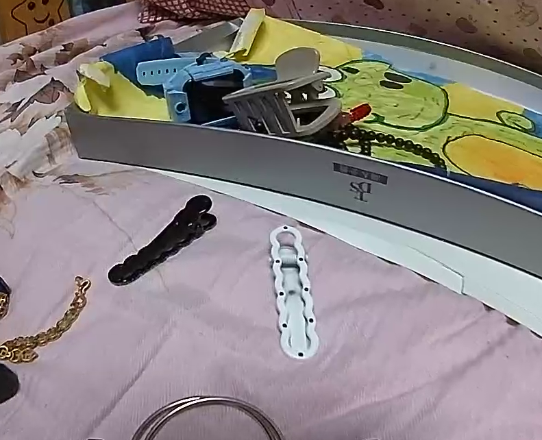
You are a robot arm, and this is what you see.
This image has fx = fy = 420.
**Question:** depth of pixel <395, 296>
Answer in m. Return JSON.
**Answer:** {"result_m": 0.154}

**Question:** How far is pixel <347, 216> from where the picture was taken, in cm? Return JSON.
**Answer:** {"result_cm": 19.4}

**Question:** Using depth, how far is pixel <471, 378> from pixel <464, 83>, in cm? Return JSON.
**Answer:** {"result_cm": 30.5}

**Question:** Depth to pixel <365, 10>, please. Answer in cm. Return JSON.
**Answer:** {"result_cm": 38.7}

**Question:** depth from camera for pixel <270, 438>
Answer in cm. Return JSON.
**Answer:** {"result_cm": 10.9}

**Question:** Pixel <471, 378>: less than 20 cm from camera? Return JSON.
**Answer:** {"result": true}

